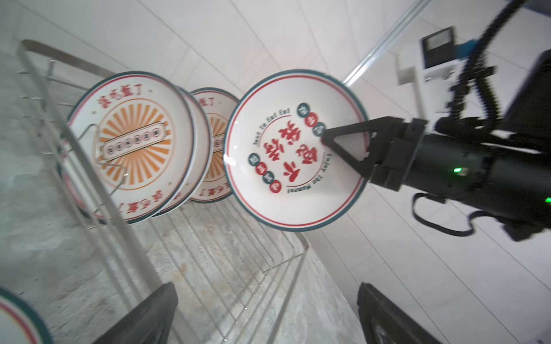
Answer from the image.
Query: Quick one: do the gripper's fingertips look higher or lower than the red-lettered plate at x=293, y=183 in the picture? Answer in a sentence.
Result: In the picture, the gripper's fingertips appear lower than the red-lettered plate at x=293, y=183.
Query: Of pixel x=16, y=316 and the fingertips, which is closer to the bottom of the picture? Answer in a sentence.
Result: Pixel x=16, y=316 is closer to the bottom edge than the fingertips.
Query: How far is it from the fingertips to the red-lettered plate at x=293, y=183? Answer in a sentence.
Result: Right now, the red-lettered plate at x=293, y=183 is 7.5 in from the gripper tips.
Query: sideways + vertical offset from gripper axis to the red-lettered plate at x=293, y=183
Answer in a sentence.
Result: The sideways and vertical offset from the gripper's axis to the red-lettered plate at x=293, y=183 is 1.6 in to the right and 1.4 in down.
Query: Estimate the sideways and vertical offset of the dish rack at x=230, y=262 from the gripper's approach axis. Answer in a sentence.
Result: The alignment correction needed for the dish rack at x=230, y=262 in the end effector's frame is 2.6 in to the left and 8.1 in down.
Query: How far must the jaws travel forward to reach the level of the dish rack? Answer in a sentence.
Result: Along where the gripper points, the separation between its tips and the dish rack is 8.2 in.
